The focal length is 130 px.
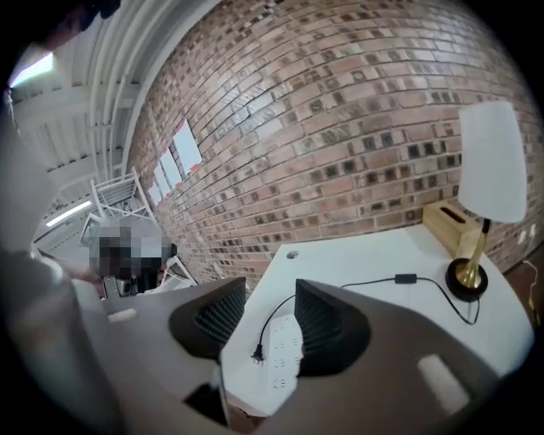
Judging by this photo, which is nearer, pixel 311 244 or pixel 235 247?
pixel 311 244

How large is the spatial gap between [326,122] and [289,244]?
555mm

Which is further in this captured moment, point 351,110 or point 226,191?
point 226,191

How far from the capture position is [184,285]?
1.589m

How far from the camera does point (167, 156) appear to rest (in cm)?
78.9

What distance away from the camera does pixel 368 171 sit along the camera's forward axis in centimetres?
38.0

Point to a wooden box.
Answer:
[447, 222]

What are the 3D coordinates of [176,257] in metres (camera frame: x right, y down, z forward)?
(-1.298, 0.567, 1.478)

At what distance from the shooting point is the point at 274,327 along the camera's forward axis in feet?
0.902

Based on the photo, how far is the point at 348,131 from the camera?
354 millimetres

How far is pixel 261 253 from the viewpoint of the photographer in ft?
2.516

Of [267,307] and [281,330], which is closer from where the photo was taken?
[281,330]

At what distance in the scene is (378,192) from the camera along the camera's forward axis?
1.280 feet

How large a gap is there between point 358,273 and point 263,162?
1.777ft

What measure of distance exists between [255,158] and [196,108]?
489mm

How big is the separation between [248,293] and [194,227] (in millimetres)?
769

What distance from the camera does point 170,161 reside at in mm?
792

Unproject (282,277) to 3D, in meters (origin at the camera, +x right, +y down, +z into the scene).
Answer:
(0.042, 0.229, 0.447)
